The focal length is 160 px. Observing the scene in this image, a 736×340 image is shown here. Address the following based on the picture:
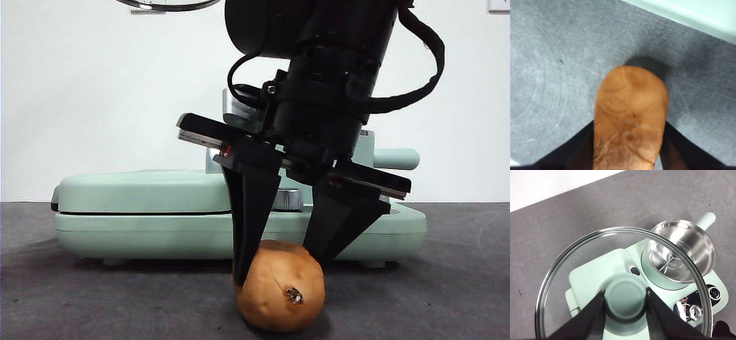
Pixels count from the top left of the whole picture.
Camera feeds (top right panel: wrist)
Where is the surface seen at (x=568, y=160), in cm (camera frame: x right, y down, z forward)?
(-2.5, 3.4, 7.0)

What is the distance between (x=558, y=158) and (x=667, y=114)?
0.090m

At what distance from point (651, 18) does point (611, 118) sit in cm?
7.9

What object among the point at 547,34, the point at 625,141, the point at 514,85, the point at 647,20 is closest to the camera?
the point at 625,141

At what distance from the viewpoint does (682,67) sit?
0.122 metres

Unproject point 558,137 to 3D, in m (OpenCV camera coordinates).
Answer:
(-0.070, 0.055, 0.167)

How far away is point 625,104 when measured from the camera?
9.0 cm

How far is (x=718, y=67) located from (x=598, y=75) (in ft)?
0.310

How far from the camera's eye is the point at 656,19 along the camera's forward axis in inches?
4.68

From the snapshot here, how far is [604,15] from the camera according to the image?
0.127 metres

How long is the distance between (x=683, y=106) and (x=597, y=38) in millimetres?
89

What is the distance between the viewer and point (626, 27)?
0.411 feet

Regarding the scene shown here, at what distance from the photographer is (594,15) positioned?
0.129m

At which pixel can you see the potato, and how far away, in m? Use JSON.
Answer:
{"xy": [630, 113], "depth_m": 0.089}

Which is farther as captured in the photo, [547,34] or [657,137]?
[547,34]

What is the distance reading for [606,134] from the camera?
0.089 metres

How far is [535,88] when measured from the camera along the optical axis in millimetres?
160

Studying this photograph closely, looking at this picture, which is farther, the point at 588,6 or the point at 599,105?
the point at 588,6
